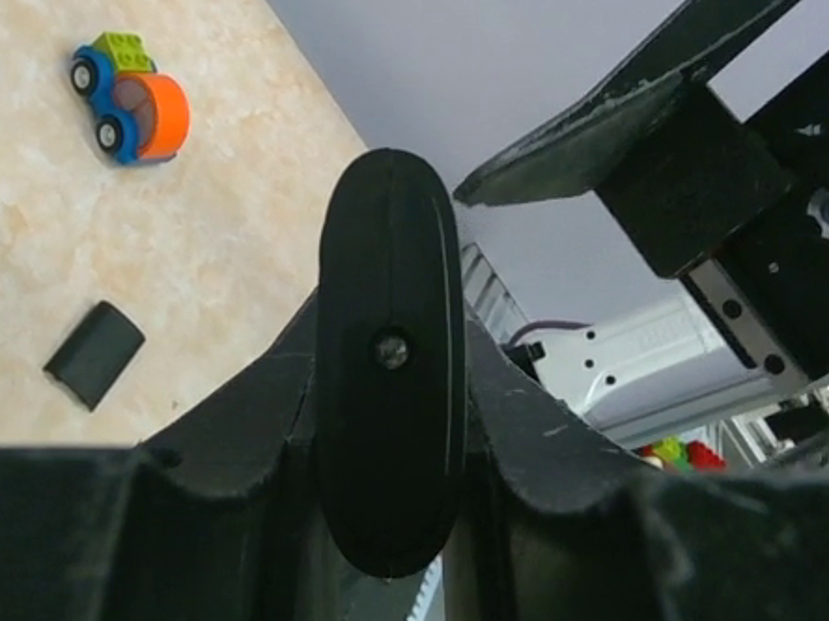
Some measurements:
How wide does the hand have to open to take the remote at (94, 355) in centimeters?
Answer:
3.9 cm
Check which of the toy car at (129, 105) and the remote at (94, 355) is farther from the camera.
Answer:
The toy car
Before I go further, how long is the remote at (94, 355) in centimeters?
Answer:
5.8 cm
